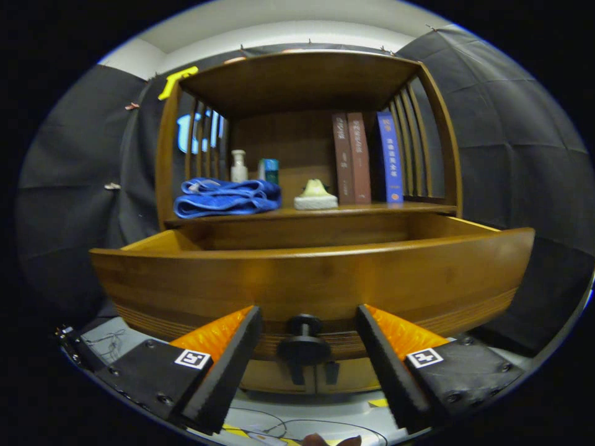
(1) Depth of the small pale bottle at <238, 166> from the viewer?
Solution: 51.5 centimeters
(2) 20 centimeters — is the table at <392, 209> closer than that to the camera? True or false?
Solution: false
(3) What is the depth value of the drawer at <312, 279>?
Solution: 13.1 centimeters
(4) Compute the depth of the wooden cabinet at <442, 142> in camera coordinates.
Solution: 26.7 centimeters
